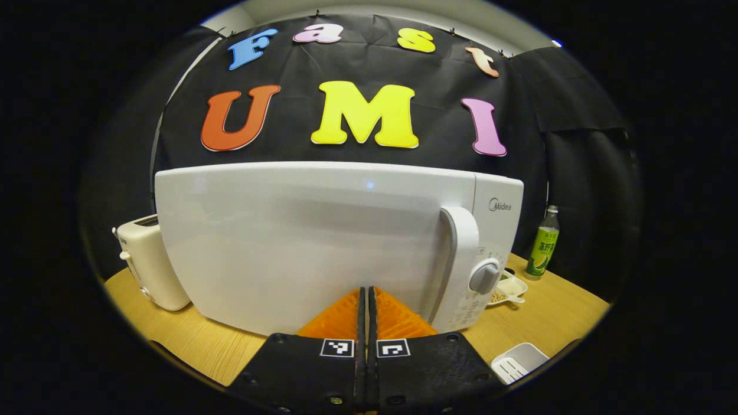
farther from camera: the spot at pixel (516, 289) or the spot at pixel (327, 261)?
The spot at pixel (516, 289).
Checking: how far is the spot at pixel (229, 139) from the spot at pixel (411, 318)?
27.3 in.
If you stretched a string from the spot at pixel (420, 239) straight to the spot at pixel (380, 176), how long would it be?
2.4 in.
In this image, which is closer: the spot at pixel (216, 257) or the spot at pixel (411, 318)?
The spot at pixel (411, 318).
